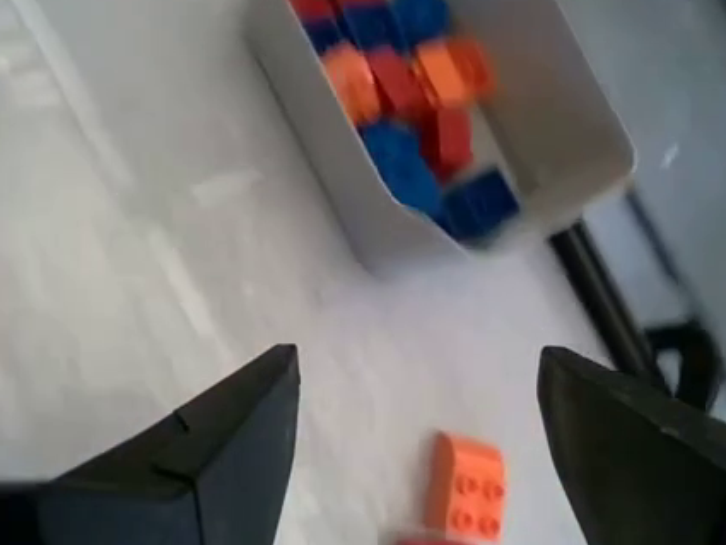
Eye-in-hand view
(1) To put the blue brick at pixel (422,14) where the white bin at pixel (559,134) is, should it go right or left in the photo?
Solution: right
(2) Based on the image, should the gripper go right or left to steer clear of the small orange four-stud plastic brick at pixel (468,489)?
Solution: left
(3) Should the white bin at pixel (559,134) go down or up in the frame in order to reach the blue brick at pixel (422,14)?
Solution: up
(4) Moving forward 10 centimetres, would the gripper's fingertips stop short of the white bin at pixel (559,134)?
Solution: yes
